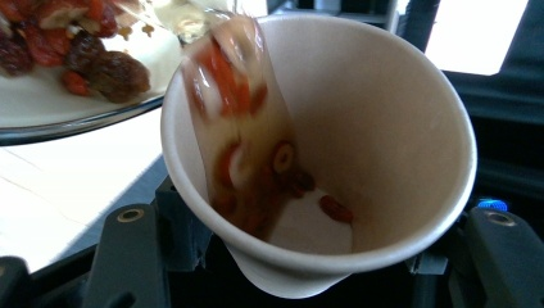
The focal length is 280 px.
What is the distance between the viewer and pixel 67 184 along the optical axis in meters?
0.218

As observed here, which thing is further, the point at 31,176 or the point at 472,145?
the point at 31,176

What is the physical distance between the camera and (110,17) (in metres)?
0.094

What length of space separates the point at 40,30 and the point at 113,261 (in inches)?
3.12

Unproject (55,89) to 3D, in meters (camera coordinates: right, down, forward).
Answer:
(-0.075, -0.022, 0.096)

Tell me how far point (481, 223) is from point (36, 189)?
10.07 inches

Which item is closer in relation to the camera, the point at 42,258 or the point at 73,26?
the point at 73,26

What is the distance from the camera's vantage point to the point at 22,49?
0.279ft

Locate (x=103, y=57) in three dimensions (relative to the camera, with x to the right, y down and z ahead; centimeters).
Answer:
(-5.9, -3.4, 9.8)

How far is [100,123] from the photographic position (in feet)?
0.304

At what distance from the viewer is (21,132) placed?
73 mm

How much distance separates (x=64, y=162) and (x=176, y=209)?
7.50 inches

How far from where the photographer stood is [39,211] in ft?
0.671

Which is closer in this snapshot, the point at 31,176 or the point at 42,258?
the point at 31,176

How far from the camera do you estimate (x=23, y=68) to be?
0.088 metres

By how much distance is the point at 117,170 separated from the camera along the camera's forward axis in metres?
0.256

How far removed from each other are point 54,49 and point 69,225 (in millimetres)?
192
